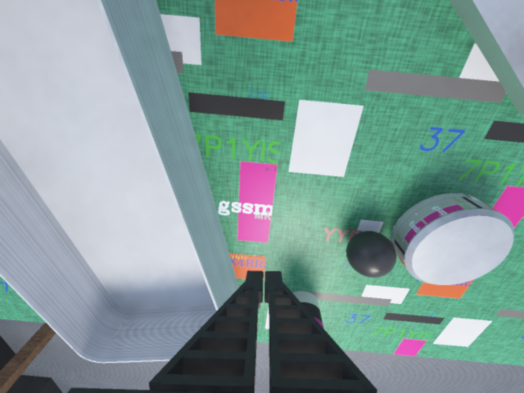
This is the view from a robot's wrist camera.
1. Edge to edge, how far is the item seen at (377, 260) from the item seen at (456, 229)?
0.5cm
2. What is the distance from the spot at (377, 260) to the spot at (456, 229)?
6.5cm
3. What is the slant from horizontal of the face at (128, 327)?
90°
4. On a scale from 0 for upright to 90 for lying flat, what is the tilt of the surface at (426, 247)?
90°
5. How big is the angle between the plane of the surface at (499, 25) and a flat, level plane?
0°
